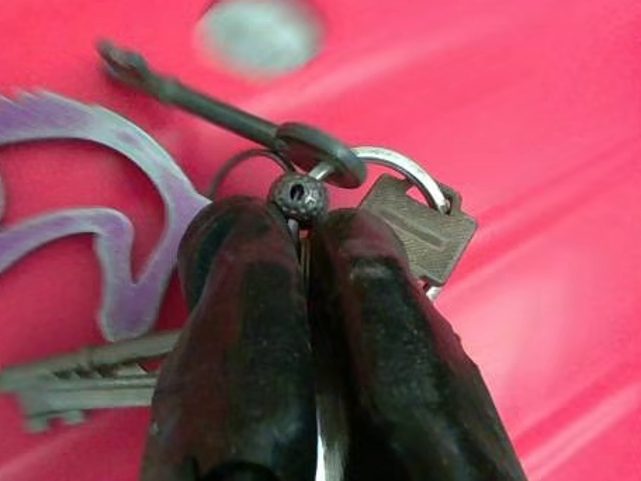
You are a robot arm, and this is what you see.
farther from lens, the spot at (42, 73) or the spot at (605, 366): The spot at (605, 366)
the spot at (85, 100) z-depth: 4.3 inches
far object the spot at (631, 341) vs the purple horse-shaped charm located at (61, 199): The spot at (631, 341)
